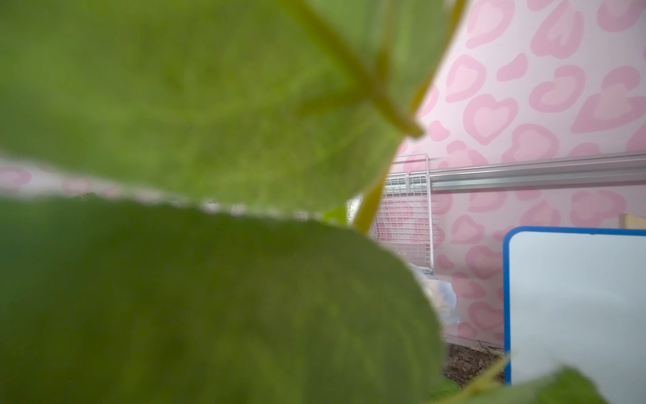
Q: closer to camera: the point at (506, 55) or the point at (523, 262)?
A: The point at (523, 262)
Q: Of the point at (582, 188) and the point at (542, 259), which sits deeper in the scene?
A: The point at (582, 188)
Q: Using depth, how far is the point at (582, 188) from the point at (530, 136)?
A: Approximately 4.2 inches
Q: What's the range from the camera to the point at (530, 136)?
A: Approximately 14.3 inches
Q: Please give distance of the point at (560, 33) from the point at (506, 55).
A: Approximately 2.3 inches
Q: Under 6 inches from the camera, the point at (560, 33)?
A: No
Q: What depth does the camera see the point at (517, 155) at?
A: Approximately 14.9 inches
